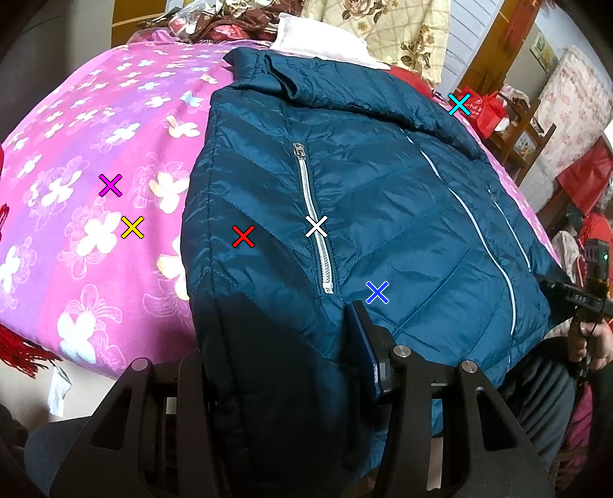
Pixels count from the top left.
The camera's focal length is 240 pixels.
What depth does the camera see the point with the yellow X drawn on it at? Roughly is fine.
Approx. 132 mm
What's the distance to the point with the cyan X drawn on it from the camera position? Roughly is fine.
Approx. 1098 mm
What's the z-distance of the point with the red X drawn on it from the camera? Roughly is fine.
Approx. 118 mm
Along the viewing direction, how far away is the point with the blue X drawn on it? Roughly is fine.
Approx. 134 mm
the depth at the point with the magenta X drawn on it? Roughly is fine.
Approx. 145 mm
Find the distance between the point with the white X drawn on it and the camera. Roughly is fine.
Approx. 156 mm
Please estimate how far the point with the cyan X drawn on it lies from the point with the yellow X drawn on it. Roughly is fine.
Approx. 1791 mm
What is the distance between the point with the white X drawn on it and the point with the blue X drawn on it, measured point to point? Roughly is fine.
Approx. 58 mm
